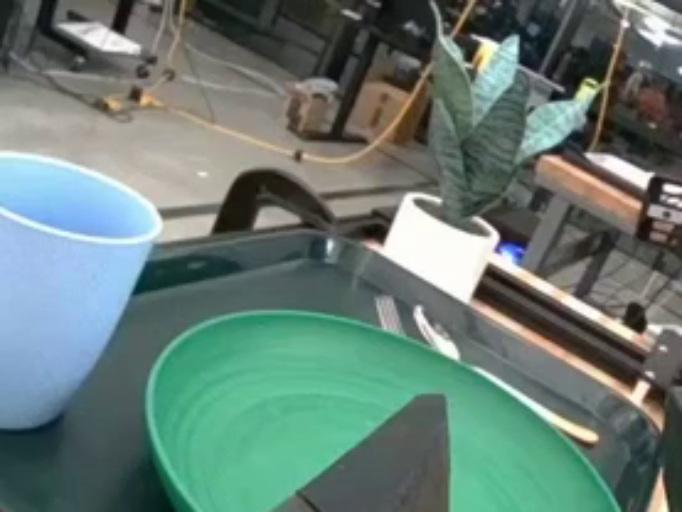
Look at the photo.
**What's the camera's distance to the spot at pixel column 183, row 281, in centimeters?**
Roughly 57.0 centimeters.

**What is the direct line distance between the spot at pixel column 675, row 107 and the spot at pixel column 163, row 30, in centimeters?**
Just about 276.5 centimeters.

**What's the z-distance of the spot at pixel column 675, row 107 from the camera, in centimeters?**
Roughly 405.3 centimeters from the viewpoint.

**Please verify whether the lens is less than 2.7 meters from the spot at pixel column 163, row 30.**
No

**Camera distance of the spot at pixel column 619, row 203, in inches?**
Approximately 84.0 inches.

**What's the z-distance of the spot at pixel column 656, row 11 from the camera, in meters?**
The depth is 4.055 meters.

